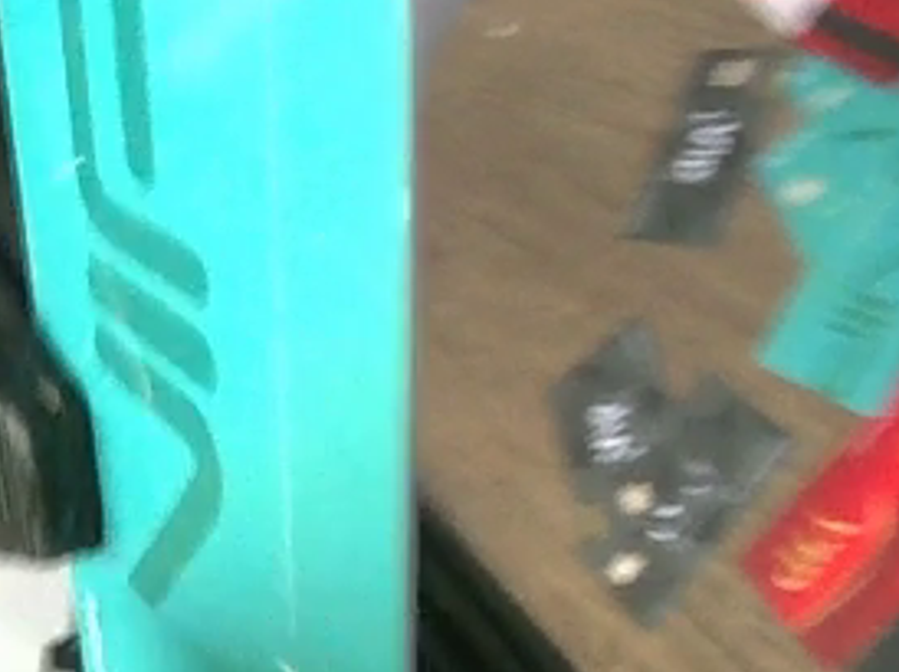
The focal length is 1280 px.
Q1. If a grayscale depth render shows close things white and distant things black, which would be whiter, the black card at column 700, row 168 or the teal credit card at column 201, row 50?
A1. The teal credit card

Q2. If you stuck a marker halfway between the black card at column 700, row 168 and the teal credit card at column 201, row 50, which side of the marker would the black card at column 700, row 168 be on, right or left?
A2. Right

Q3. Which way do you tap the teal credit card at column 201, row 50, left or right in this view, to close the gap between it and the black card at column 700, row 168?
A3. Right

